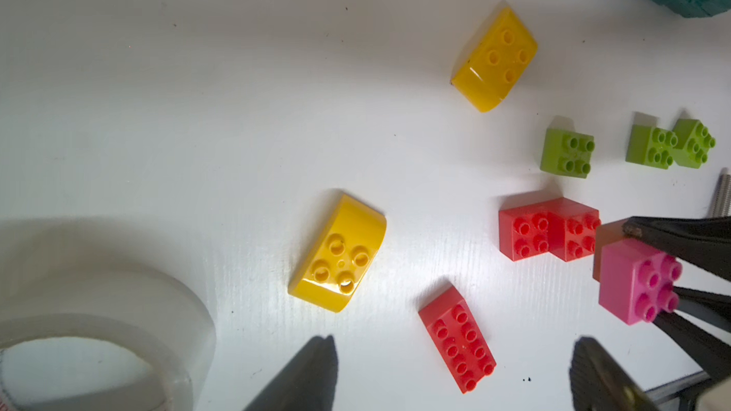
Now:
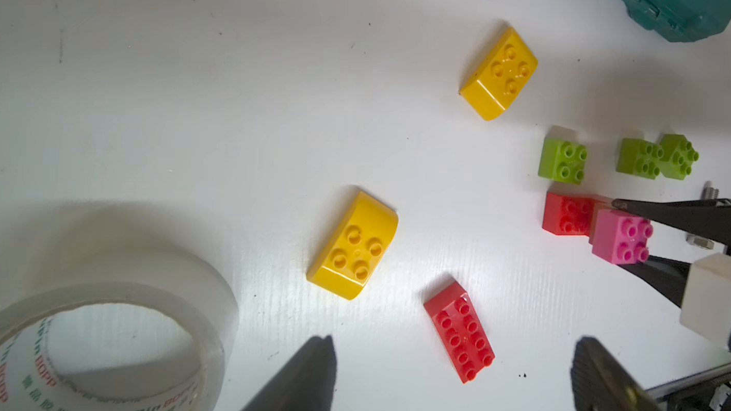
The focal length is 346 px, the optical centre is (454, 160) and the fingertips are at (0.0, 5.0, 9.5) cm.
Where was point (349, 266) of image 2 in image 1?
[332, 278]
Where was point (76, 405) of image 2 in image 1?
out of view
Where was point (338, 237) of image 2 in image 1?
[319, 247]
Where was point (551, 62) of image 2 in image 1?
[552, 44]
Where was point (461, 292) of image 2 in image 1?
[459, 298]
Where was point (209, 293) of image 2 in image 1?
[175, 316]
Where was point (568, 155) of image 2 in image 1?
[572, 148]
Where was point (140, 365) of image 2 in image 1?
[109, 391]
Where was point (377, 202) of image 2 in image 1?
[363, 206]
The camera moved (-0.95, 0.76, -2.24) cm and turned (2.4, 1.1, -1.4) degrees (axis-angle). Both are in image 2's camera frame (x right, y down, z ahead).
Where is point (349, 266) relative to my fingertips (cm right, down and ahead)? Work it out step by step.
Same point in image 1: (332, 278)
Lens distortion: small
Without the rotation = (332, 278) rotated by (-2.4, -1.1, 1.4) degrees = (319, 292)
Parallax in x = 319 - 349 = -30 px
Pixels from centre = 319 - 454 = -135 px
Depth = (focal length * move right - pixels from centre * move ahead) / parallax = (346 * (-0.95) - (-135) * (-2.24)) / (-30) = (-328.7 - 302.4) / (-30) = -631.1 / (-30) = 21.0 cm
Right of the camera ≈ -6.4 cm
Down from the camera ≈ 6.1 cm
From the fingertips = (right, down, depth) - fingertips = (-6.4, 6.1, 21.0) - (0.0, 5.0, 9.5) = (-6.4, 1.1, 11.5) cm
Between the fingers? no
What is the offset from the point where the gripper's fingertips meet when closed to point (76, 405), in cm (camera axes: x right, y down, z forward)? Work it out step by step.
Same point in image 1: out of view, so can't triangulate
Depth by eye ≈ 17.8 cm
Right of the camera ≈ -19.6 cm
Down from the camera ≈ 11.8 cm
From the fingertips = (right, down, depth) - fingertips = (-19.6, 11.8, 17.8) - (0.0, 5.0, 9.5) = (-19.6, 6.8, 8.3) cm
Between the fingers? no
